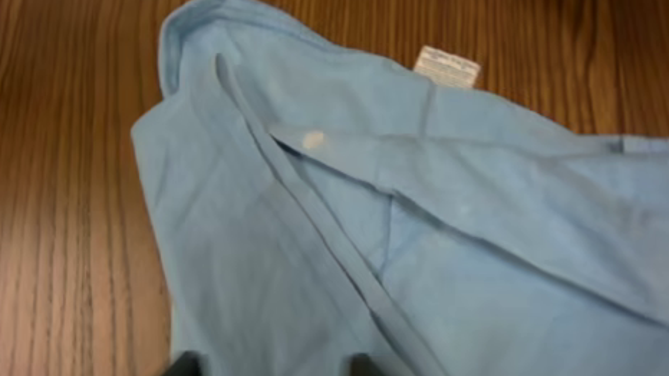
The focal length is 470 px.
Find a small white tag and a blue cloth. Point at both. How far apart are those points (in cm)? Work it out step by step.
Small white tag: at (447, 69), depth ≈ 21.0 cm
Blue cloth: at (394, 223), depth ≈ 17.9 cm
Offset across the image ≈ 7.6 cm
Depth offset = 21.0 - 17.9 = 3.1 cm
Straight-line distance = sqrt(offset across the image^2 + depth offset^2) = sqrt(7.6^2 + 3.1^2) = 8.2 cm
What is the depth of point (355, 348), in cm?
17.2
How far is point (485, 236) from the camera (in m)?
0.16
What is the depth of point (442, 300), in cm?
17.4
